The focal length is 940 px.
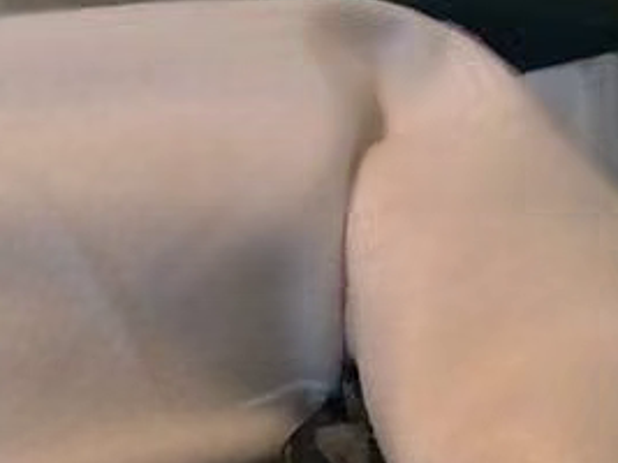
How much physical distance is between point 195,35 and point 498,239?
0.134ft

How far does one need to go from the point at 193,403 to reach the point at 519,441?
3.5cm

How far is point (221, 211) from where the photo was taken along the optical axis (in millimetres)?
96

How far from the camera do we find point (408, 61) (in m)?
0.119

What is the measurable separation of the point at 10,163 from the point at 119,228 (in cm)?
1.2

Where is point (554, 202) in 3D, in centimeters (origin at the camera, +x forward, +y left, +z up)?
(10.4, -2.7, 0.3)

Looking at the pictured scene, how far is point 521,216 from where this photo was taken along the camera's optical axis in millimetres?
100

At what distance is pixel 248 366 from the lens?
0.096m

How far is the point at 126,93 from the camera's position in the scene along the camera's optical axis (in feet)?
0.328

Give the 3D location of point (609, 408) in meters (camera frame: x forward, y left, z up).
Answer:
(0.076, -0.025, -0.015)

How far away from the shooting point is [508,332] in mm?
85

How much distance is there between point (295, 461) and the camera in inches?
3.30

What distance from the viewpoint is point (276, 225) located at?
0.321 feet

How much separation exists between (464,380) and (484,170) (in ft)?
0.109

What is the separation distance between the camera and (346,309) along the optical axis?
97 millimetres

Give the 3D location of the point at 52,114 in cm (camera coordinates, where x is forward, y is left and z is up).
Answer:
(9.6, 2.6, 1.2)

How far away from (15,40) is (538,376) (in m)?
0.063
